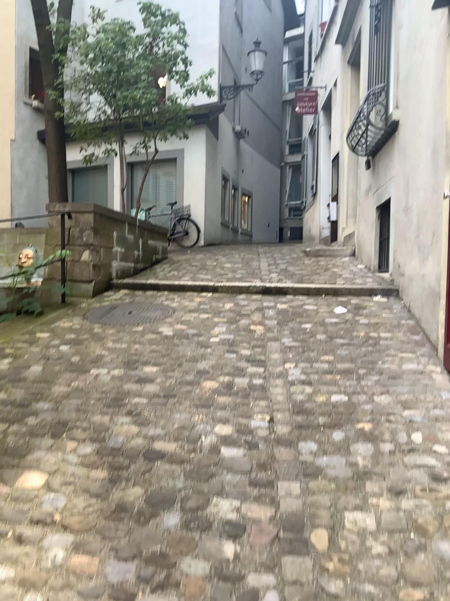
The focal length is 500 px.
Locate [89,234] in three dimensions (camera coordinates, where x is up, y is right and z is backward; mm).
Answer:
(548, -1254, -4629)

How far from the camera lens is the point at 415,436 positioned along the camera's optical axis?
2.08 m

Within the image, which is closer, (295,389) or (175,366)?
(295,389)

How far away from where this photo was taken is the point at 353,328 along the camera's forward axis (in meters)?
3.52

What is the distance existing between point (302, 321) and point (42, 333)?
185cm

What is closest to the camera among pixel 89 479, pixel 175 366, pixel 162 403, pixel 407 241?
pixel 89 479

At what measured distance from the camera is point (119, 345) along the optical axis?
3189mm

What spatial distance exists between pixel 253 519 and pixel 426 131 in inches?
127

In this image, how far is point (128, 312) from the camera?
391 centimetres

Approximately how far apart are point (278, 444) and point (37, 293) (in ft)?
9.71

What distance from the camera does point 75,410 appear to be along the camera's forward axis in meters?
2.33

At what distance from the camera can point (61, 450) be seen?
2016 mm

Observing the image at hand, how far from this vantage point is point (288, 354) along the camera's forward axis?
121 inches

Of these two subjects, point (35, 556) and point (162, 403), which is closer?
point (35, 556)

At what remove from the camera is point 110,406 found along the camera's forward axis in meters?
2.38

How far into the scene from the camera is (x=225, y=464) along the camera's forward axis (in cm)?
196

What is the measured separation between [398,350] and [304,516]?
169 cm

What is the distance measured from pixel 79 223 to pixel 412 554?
3.95 meters

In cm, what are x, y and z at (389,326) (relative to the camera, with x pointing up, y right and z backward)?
(-23, 117, -355)

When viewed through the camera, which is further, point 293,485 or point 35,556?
point 293,485

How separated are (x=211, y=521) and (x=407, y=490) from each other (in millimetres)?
698

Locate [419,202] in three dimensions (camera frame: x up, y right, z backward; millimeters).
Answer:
(734, 1563, -3986)

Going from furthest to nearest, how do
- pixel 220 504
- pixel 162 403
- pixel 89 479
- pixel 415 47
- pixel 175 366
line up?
pixel 415 47, pixel 175 366, pixel 162 403, pixel 89 479, pixel 220 504
